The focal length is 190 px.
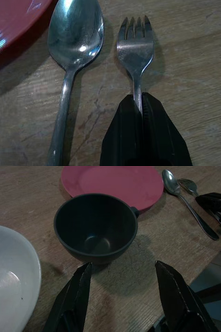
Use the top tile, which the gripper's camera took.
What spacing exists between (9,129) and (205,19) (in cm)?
14.7

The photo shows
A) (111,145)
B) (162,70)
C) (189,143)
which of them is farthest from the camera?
(162,70)

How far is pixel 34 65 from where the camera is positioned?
0.406 ft

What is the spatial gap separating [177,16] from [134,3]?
0.117 feet

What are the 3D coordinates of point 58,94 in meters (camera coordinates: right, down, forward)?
(-0.031, 0.007, 0.113)

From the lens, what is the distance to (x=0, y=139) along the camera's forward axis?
0.103 m

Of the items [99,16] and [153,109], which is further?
[99,16]

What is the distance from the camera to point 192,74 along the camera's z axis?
0.113 metres

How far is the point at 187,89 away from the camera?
4.26 inches

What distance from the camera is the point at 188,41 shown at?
12.4 cm

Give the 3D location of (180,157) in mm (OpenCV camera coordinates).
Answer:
(25, 26, 66)

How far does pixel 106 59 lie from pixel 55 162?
0.215ft

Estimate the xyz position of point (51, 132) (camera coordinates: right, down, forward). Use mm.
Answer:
(-32, 27, 102)

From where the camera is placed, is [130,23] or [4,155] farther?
[130,23]

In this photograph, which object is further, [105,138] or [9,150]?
[9,150]

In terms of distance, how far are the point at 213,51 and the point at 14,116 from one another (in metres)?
0.129

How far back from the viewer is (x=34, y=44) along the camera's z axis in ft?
0.433

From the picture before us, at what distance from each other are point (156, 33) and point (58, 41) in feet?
0.218

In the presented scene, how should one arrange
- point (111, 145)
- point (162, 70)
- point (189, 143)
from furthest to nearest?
point (162, 70) → point (189, 143) → point (111, 145)

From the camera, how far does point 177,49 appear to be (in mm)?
122

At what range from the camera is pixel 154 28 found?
132mm

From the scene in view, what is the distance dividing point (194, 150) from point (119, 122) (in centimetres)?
4.4

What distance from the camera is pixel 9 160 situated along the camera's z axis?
9.8 cm
